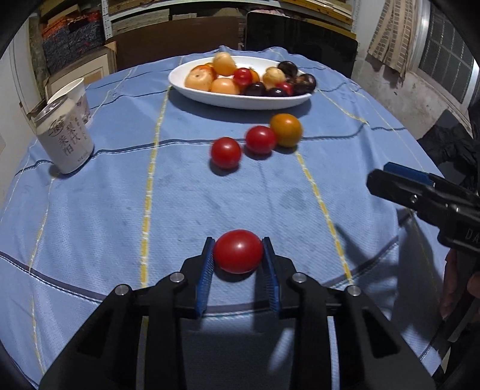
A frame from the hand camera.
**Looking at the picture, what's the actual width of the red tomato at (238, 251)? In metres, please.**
My estimate is 0.030 metres.

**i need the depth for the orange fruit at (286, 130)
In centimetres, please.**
Somewhere near 17.6 centimetres.

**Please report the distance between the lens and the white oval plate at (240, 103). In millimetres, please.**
That's 207 millimetres.

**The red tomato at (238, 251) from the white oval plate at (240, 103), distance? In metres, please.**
The distance is about 0.181 metres.

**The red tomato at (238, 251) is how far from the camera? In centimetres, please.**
Somewhere near 10.1 centimetres.

